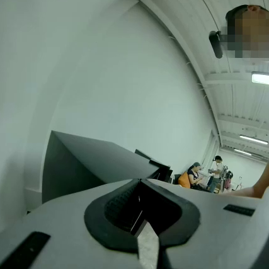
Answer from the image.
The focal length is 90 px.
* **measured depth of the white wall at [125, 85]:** 852mm
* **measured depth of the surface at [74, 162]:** 187mm
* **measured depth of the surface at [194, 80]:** 1546mm
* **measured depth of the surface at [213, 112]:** 2242mm
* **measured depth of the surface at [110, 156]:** 288mm
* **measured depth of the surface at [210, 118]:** 2394mm
